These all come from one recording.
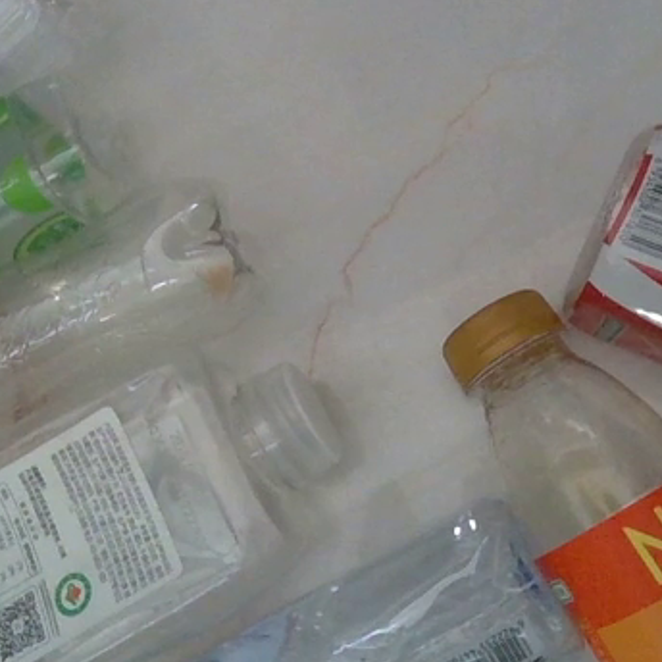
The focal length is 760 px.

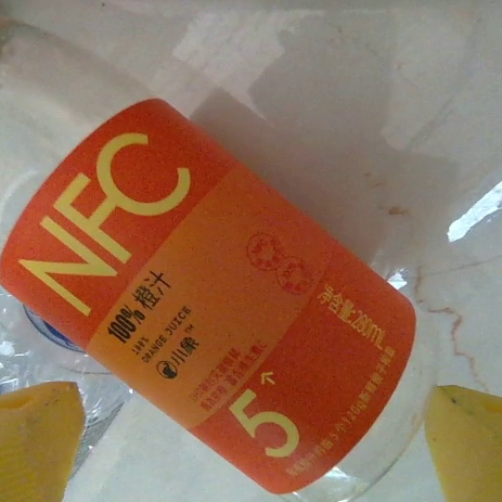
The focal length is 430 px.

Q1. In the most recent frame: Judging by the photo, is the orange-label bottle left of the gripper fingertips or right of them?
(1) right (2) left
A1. 2

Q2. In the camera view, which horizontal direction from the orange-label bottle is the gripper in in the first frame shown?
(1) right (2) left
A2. 2

